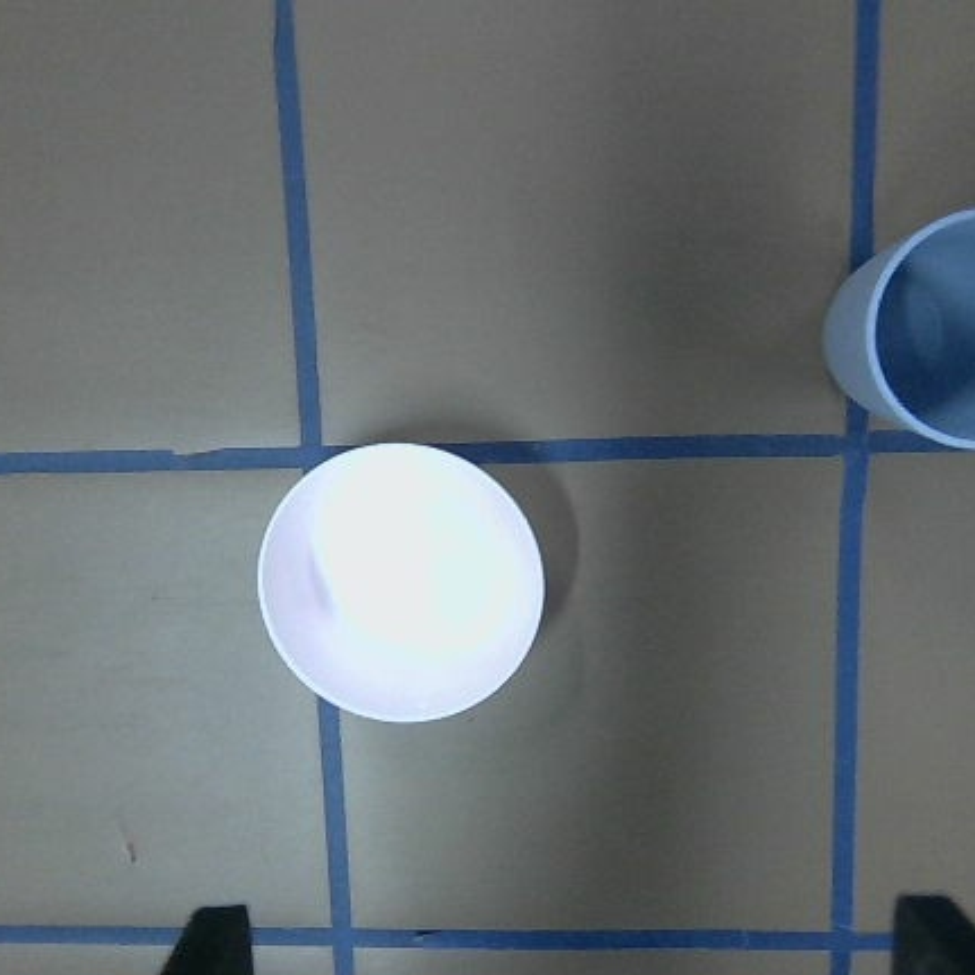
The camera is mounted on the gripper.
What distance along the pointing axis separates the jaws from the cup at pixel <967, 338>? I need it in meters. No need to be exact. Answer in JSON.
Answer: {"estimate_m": 0.28}
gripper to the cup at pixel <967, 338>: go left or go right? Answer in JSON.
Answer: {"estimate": "right"}
